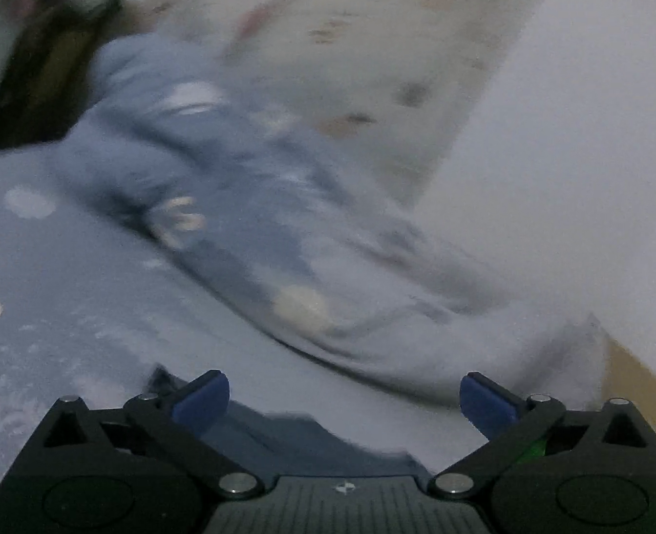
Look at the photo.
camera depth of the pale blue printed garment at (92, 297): 34.8 cm
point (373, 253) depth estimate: 68.2 cm
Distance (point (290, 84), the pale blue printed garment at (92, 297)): 87.6 cm
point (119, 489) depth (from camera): 4.9 cm
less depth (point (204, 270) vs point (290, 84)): point (204, 270)
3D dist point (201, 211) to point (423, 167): 79.0 cm
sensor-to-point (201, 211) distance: 50.4 cm
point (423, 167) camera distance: 109.1 cm
